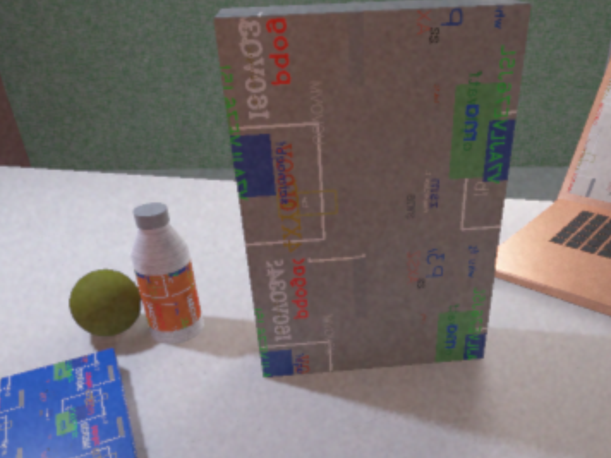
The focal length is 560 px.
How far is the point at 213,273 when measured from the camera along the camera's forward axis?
0.671 metres

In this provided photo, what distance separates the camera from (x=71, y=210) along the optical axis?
87.0cm

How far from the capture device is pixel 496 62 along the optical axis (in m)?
0.385

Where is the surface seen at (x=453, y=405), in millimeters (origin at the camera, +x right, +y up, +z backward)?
(123, -146, -446)

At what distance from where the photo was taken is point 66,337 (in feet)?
1.883

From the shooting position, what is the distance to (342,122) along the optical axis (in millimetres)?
399

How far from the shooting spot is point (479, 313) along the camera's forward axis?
474 mm

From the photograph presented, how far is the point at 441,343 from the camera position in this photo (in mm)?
486

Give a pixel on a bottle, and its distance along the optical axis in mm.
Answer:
(165, 277), 519 mm

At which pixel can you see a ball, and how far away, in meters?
(105,302), 0.533 meters

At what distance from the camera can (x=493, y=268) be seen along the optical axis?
45.5 cm

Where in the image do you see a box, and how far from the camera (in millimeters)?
(371, 174), 416 millimeters

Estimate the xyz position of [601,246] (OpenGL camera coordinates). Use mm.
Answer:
(351, -20, -647)
